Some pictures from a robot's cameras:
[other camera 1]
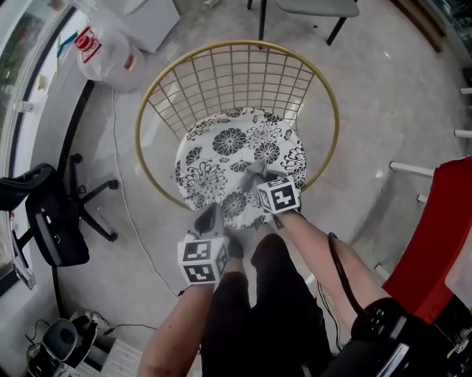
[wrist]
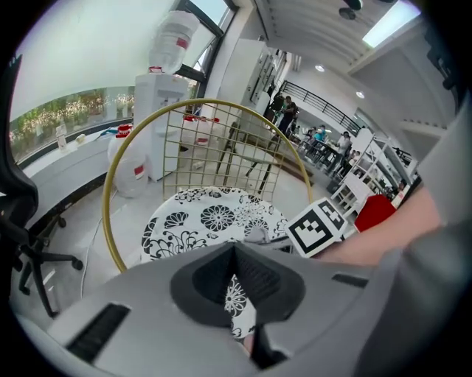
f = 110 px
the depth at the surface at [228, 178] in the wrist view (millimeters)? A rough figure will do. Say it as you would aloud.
one thousand three hundred nine millimetres
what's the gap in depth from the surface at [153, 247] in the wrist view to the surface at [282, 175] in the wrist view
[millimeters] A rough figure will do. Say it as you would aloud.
one thousand seven hundred eighty-four millimetres
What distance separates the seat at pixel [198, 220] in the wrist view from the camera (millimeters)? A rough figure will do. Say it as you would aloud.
two hundred eighty-seven millimetres
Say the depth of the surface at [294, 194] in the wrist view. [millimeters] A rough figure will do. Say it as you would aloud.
one thousand six hundred seventeen millimetres
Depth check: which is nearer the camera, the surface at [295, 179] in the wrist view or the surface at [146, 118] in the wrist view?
the surface at [146, 118] in the wrist view
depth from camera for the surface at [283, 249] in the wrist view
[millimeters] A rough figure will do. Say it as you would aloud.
one hundred eighty-three millimetres
